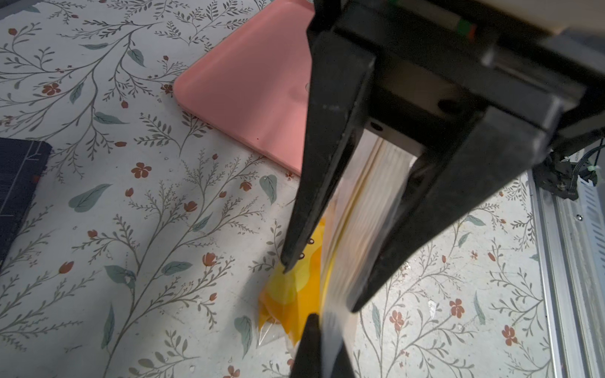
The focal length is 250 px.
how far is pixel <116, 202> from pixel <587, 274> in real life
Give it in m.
~0.562 m

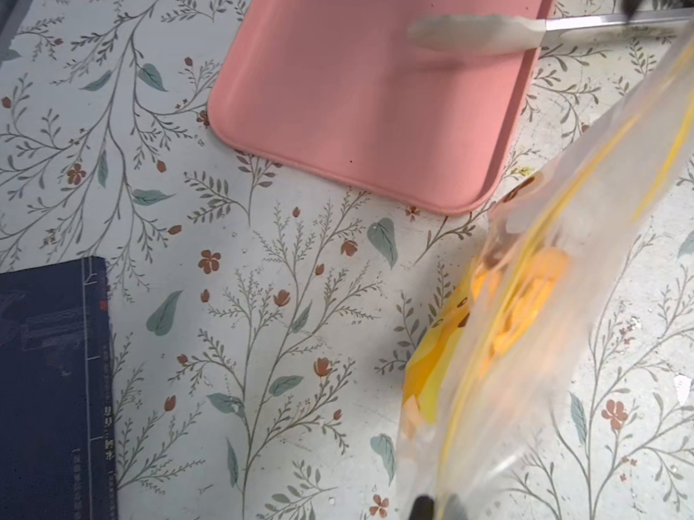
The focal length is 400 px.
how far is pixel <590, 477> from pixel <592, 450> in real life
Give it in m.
~0.014 m

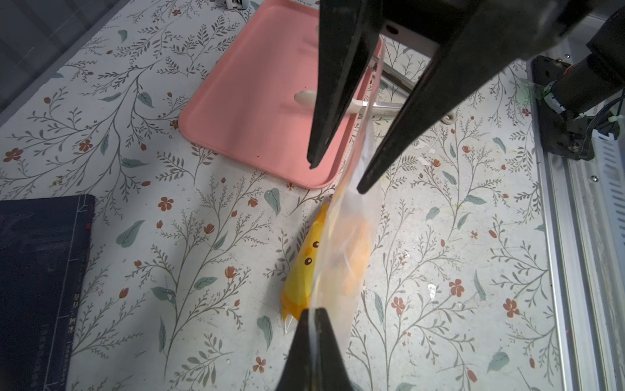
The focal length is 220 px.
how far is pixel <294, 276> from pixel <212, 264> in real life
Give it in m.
~0.097 m

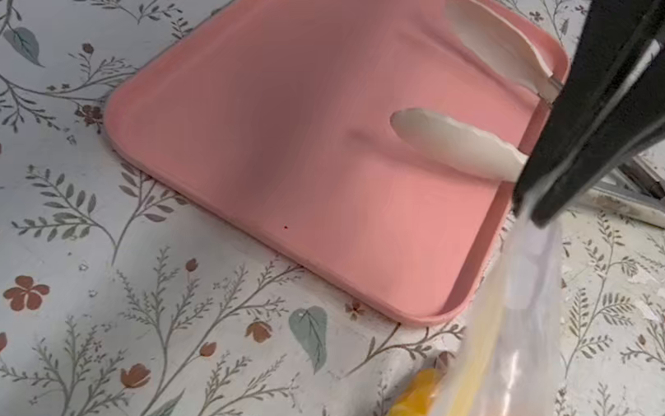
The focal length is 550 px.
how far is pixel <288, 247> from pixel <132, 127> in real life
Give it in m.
~0.110 m

